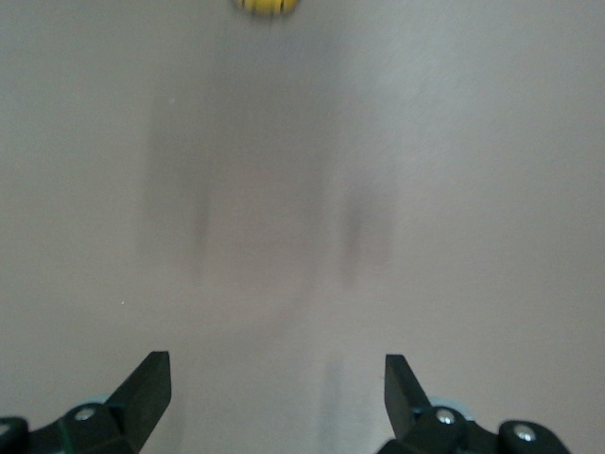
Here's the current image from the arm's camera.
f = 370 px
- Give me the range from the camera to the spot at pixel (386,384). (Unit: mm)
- 145 mm
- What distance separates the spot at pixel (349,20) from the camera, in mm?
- 234 mm
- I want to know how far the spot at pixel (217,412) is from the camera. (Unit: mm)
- 228 mm
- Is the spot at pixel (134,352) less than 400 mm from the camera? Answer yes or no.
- Yes
